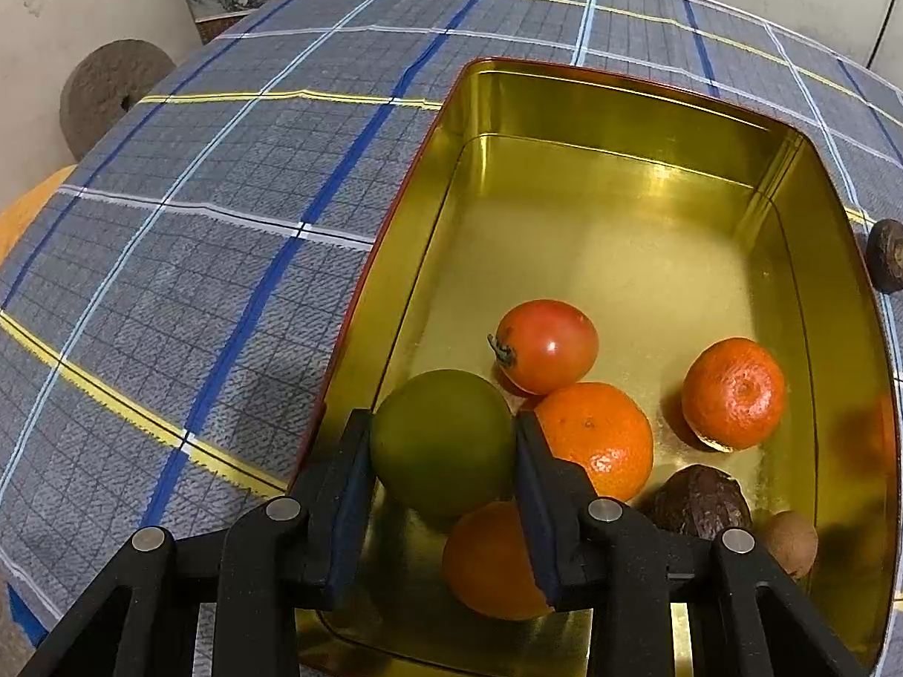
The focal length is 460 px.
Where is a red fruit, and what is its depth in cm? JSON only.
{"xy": [543, 345], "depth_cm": 13.6}
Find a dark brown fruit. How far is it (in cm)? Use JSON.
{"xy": [700, 499], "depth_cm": 10.6}
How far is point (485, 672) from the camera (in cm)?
10.6
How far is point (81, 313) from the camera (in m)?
0.192
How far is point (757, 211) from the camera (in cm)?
19.5
